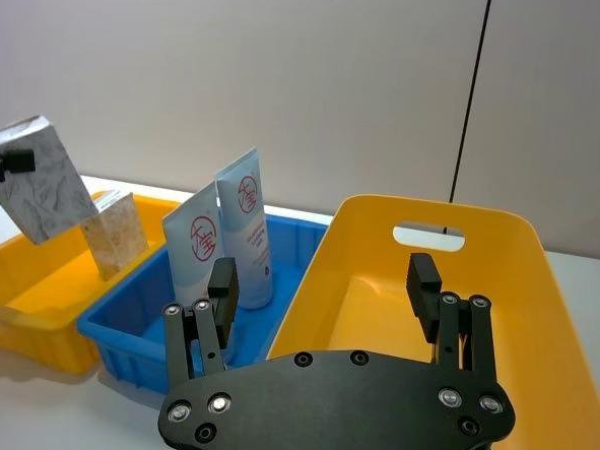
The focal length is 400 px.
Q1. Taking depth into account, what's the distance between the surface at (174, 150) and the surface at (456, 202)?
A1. Somewhere around 46.5 centimeters.

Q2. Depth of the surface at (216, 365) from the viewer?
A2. Approximately 13.9 centimeters.

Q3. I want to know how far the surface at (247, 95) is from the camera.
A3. It's 58.7 centimeters away.

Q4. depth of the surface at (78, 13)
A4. It's roughly 60.3 centimeters from the lens.

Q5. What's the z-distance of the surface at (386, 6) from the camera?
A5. About 46.9 centimeters from the camera.

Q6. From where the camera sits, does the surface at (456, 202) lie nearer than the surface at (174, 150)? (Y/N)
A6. Y

